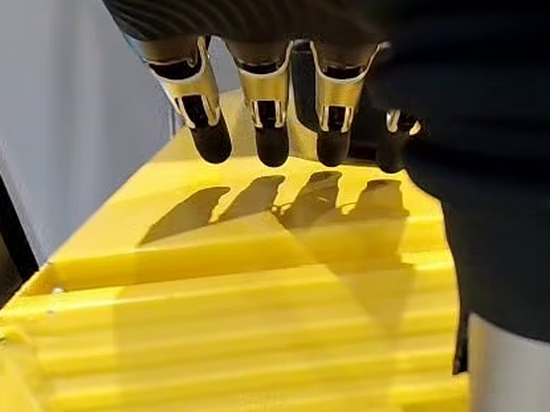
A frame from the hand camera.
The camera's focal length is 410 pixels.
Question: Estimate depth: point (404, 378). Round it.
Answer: Roughly 5 in.

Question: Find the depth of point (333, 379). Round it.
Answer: It's roughly 5 in from the lens.

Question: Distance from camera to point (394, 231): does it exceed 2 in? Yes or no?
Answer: yes

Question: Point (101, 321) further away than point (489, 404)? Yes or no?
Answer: yes

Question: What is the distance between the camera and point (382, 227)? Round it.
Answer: Roughly 5 in from the viewpoint.

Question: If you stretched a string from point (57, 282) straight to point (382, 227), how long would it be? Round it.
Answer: approx 4 in

